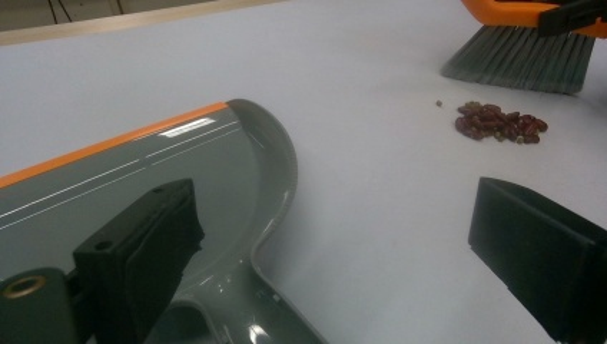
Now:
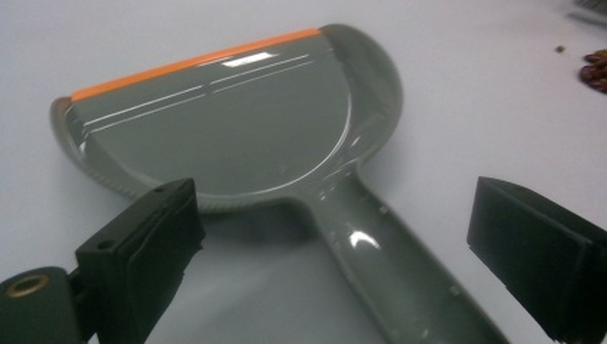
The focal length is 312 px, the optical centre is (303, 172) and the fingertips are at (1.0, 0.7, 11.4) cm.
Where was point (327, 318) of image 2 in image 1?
out of view
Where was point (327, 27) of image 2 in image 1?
[232, 102]
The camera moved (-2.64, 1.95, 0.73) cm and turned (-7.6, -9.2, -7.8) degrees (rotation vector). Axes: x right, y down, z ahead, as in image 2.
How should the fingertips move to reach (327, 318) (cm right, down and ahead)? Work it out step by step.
Match in image 1: out of view, so can't triangulate
Estimated depth: about 12.5 cm
Right of the camera = (x - centre x) * depth / focal length = (327 - 303) * 12.5 / 312 = 1.0 cm
Down from the camera = (y - centre y) * depth / focal length = (318 - 172) * 12.5 / 312 = 5.8 cm
From the fingertips = (right, down, depth) - fingertips = (1.0, 5.8, 12.5) - (1.0, 0.7, 11.4) = (0.0, 5.1, 1.1) cm
If I closed now, would that point be between the fingertips? no
